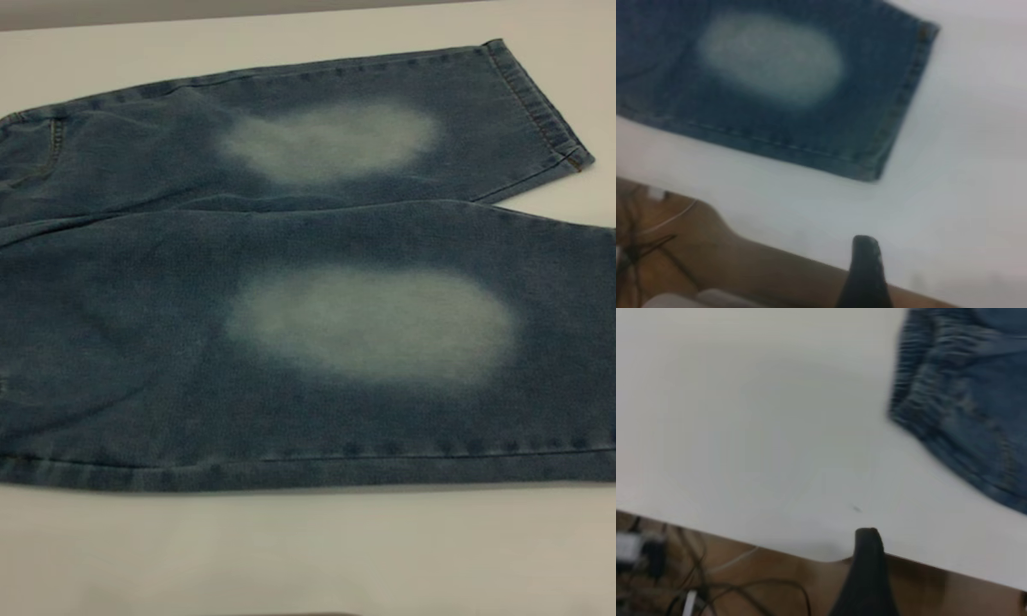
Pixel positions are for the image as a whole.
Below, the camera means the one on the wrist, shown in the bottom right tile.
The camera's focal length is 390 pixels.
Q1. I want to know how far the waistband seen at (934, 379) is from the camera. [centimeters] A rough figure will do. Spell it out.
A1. Thirty-nine centimetres.

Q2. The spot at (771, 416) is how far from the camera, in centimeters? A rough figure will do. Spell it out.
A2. Thirty-nine centimetres.

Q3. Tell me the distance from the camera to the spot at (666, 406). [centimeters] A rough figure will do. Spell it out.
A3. Thirty-nine centimetres.

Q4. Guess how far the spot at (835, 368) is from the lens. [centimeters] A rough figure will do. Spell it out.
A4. Forty centimetres.

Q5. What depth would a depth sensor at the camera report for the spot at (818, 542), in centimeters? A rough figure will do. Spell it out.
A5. Thirty-six centimetres.

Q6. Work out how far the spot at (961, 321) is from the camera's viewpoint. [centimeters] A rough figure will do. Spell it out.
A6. Forty centimetres.

